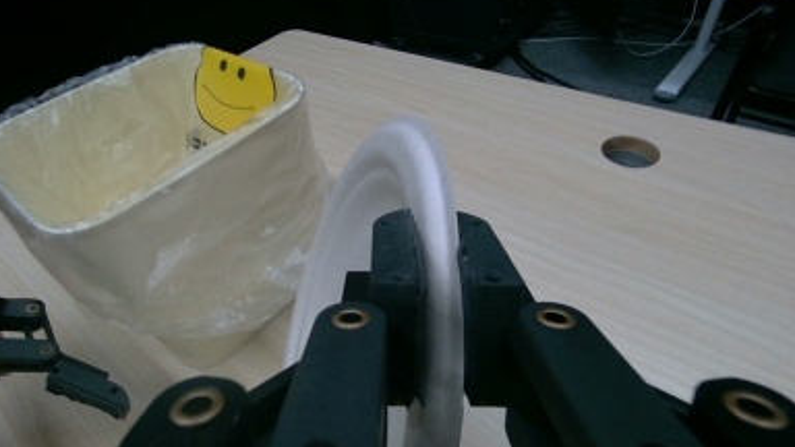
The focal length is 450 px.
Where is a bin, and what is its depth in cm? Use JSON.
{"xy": [145, 207], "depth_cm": 20.8}
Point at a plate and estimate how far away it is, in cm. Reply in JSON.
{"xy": [431, 243], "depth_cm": 8.6}
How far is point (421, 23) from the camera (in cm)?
177.7
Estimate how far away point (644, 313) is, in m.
0.289
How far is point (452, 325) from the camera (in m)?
0.079
